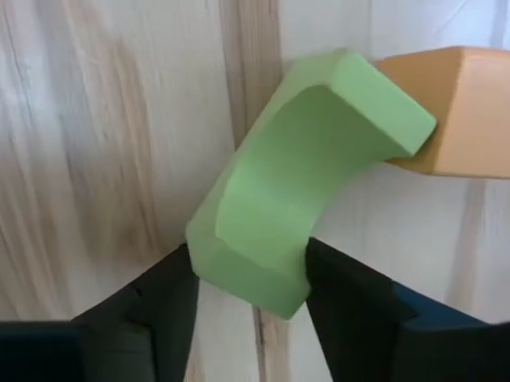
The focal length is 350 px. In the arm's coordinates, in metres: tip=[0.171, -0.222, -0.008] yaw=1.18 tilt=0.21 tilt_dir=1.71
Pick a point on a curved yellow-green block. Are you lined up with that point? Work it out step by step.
Curved yellow-green block: pixel (299, 202)
Spot straight below the gripper: (247, 254)
Offset right in the image ≈ 0.010 m
Offset up in the image ≈ 0.021 m
Image right, in the arm's axes = (cos(yaw), sin(yaw)) = (cos(1.18), sin(1.18)) = (0.381, 0.925)
Image up, in the arm's axes = (-sin(yaw), cos(yaw)) = (-0.925, 0.381)
Move = offset right * image right + offset up * image up = 0.010 * (0.381, 0.925) + 0.021 * (-0.925, 0.381) = (-0.016, 0.017) m
Goal = tip + move = (0.171, -0.222) + (-0.016, 0.017) = (0.155, -0.205) m
Distance to move = sqrt((-0.016)^2 + 0.017^2) = 0.023 m
Lined up (within 0.02 m)? 0.023 >= 0.02, so no
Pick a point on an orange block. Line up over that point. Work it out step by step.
Orange block: pixel (473, 111)
Spot straight below the gripper: (247, 254)
Offset right in the image ≈ 0.044 m
Offset up in the image ≈ 0.045 m
Image right, in the arm's axes = (cos(yaw), sin(yaw)) = (cos(1.18), sin(1.18)) = (0.381, 0.925)
Image up, in the arm's axes = (-sin(yaw), cos(yaw)) = (-0.925, 0.381)
Move = offset right * image right + offset up * image up = 0.044 * (0.381, 0.925) + 0.045 * (-0.925, 0.381) = (-0.025, 0.058) m
Goal = tip + move = (0.171, -0.222) + (-0.025, 0.058) = (0.146, -0.164) m
Distance to move = sqrt((-0.025)^2 + 0.058^2) = 0.063 m
Lined up before moving (within 0.02 m)? 0.063 >= 0.02, so no
